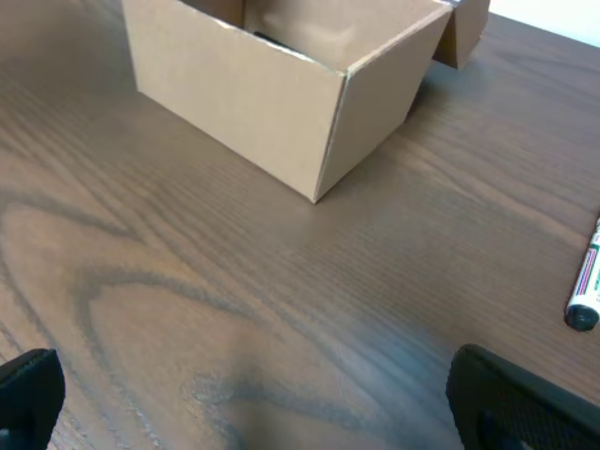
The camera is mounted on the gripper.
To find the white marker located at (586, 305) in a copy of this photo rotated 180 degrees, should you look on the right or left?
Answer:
left
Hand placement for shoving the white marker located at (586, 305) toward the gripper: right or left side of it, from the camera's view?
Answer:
right
